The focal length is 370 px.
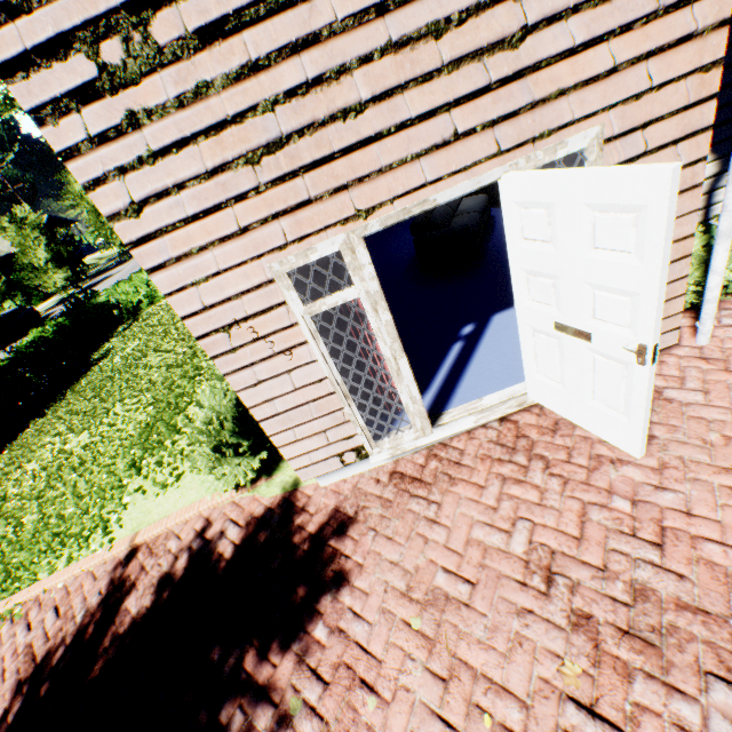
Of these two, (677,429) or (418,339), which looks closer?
(677,429)

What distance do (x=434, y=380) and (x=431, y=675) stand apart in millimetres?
2834

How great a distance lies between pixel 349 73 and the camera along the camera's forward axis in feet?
7.09

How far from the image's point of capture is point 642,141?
102 inches

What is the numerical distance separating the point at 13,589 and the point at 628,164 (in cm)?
883

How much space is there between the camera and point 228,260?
2.63 metres

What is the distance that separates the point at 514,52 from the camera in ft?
7.27

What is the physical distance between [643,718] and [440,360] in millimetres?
3472

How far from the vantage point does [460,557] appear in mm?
3096

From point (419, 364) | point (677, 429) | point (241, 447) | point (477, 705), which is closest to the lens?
point (477, 705)

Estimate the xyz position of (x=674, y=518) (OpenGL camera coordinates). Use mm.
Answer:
(2296, -1137, -2727)

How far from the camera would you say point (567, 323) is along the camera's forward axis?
2.79 meters

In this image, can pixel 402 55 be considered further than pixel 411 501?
No

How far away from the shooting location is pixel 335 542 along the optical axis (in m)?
3.66

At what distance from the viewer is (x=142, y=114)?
2127mm

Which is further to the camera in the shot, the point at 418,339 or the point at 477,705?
the point at 418,339

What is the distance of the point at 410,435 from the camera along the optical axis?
3918 mm

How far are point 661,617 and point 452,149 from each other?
11.0 ft

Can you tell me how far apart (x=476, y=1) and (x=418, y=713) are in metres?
4.41

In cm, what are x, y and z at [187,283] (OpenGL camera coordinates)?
(-131, 61, -268)

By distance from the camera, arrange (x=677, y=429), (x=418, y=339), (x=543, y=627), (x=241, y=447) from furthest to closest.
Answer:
(x=418, y=339), (x=241, y=447), (x=677, y=429), (x=543, y=627)

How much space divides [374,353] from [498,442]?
1.59 metres

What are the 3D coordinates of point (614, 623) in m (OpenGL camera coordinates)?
(1.64, -1.70, -2.41)
